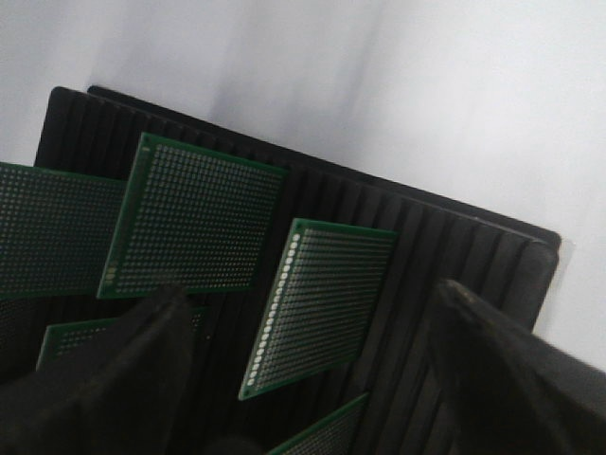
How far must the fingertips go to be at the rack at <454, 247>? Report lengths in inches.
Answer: 4.2
